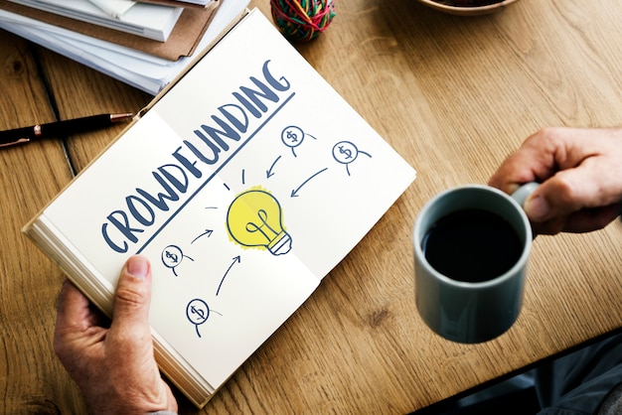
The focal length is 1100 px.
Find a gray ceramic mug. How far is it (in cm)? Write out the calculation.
Position in the image: (467, 266)
Endpoints: (459, 342), (481, 187)
Size in the image = sqrt((481 - 459)^2 + (342 - 187)^2) = 157 px
Real size: about 11.5 cm
Distance = focal length * real size / size in the image = 1100 * 11.5 / 157 = 80.6 cm
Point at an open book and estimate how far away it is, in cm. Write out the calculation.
Position in the image: (227, 201)
Endpoints: (110, 311), (334, 90)
Size in the image = sqrt((334 - 110)^2 + (311 - 90)^2) = 315 px
Real size: about 26.9 cm
Distance = focal length * real size / size in the image = 1100 * 26.9 / 315 = 93.9 cm
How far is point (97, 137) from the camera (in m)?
1.027
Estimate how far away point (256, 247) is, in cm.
94.2
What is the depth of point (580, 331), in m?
0.935
